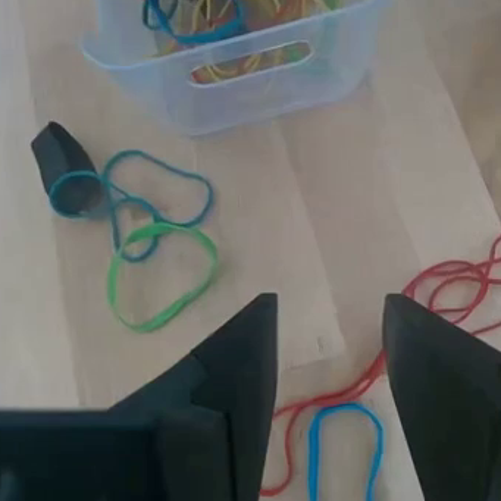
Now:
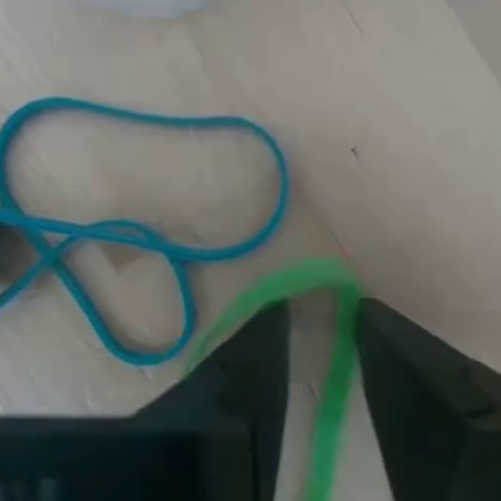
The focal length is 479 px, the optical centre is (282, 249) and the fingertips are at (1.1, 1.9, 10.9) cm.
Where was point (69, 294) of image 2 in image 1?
[110, 224]
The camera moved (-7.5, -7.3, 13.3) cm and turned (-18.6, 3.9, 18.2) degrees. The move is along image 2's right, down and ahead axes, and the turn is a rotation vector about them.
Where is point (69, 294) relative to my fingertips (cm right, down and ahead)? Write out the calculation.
In image 1: (110, 224)
Lens distortion: small
Corrected for the turn = (110, 224) rotated by (18.6, -3.9, -18.2) degrees = (37, 127)
Shift in y = 127 - 294 = -167 px
Pixels from centre = 127 - 249 = -122 px
Depth = (focal length * move down - pixels from centre * move ahead) / shift = (479 * (-7.3) - (-122) * 13.3) / (-167) = (-3496.7 - (-1622.6)) / (-167) = -1874.1 / (-167) = 11.2 cm
Right of the camera = (x - centre x) * depth / focal length = (69 - 282) * 11.2 / 479 = -5.0 cm
Down from the camera = (y - centre y) * depth / focal length = (294 - 249) * 11.2 / 479 = 1.1 cm
From the fingertips = (right, down, depth) - fingertips = (-5.0, 1.1, 11.2) - (1.1, 1.9, 10.9) = (-6.1, -0.8, 0.3) cm
Between the fingers? no
